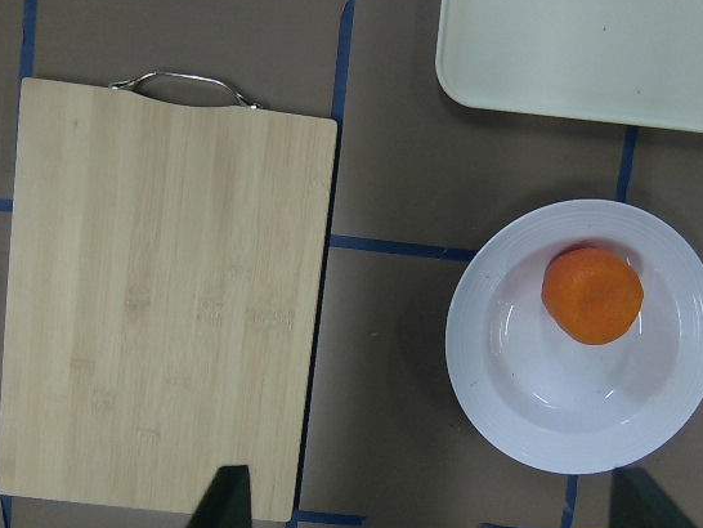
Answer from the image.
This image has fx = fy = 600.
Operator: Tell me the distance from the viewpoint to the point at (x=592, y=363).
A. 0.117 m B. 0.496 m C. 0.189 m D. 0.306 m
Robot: B
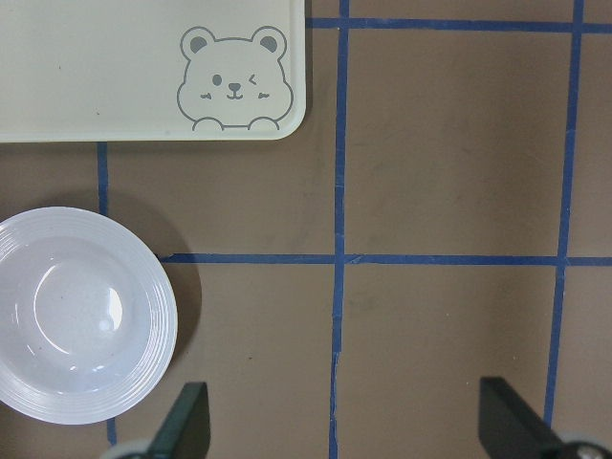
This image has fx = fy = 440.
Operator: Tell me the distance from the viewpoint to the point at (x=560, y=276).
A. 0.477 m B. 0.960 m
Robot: A
